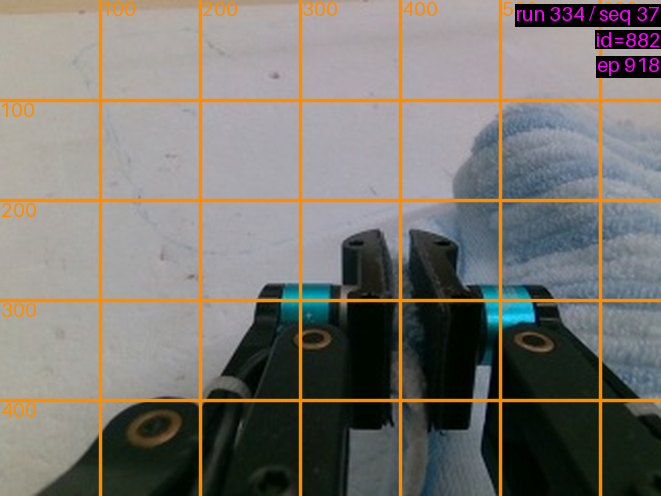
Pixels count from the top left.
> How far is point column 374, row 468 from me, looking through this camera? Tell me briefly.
Around 0.103m.
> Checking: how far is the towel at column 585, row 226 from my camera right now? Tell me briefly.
I'd say 0.112m.
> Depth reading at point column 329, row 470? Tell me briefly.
Around 0.048m.
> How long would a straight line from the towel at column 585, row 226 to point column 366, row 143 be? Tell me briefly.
It's about 0.127m.
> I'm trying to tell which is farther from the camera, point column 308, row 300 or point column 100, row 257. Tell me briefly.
That's point column 100, row 257.
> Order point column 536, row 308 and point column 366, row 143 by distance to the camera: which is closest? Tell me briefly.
The closer one is point column 536, row 308.
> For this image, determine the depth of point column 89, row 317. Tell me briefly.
The camera is 0.139m from point column 89, row 317.
